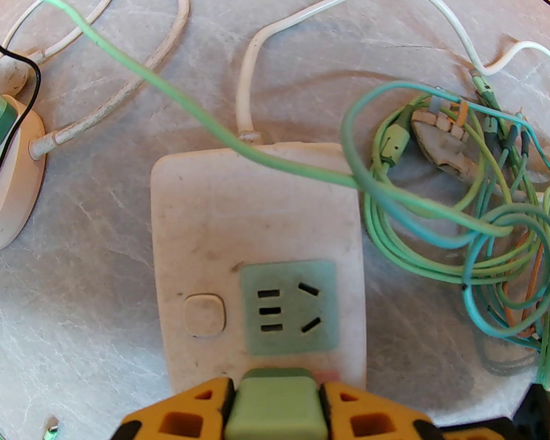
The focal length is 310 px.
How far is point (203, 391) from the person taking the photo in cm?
7.5

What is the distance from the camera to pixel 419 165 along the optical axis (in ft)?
0.490

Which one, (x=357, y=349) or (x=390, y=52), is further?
(x=390, y=52)

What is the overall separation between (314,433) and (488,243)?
137 mm

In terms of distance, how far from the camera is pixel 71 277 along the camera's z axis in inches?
5.34

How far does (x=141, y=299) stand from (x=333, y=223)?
0.318 ft

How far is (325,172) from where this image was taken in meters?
0.113

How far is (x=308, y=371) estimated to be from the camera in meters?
0.104

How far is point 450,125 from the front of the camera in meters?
0.132

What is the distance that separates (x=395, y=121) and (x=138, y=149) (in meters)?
0.133

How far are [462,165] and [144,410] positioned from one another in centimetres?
16.6

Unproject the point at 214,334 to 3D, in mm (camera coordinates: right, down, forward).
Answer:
(-22, 41, 105)

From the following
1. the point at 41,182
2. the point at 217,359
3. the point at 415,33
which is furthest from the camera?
the point at 415,33

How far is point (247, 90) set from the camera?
14.9 centimetres

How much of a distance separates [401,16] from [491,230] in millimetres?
158

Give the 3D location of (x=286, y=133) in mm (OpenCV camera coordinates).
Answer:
(6, -43, 149)

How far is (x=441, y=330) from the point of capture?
143 millimetres

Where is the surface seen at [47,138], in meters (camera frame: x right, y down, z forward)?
(-0.123, -0.046, 0.128)

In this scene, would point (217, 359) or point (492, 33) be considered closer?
point (217, 359)

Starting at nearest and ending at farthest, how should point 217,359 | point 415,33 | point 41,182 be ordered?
1. point 217,359
2. point 41,182
3. point 415,33

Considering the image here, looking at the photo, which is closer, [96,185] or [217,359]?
[217,359]

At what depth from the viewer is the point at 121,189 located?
14.2 centimetres

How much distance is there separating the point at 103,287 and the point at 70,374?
0.062 m
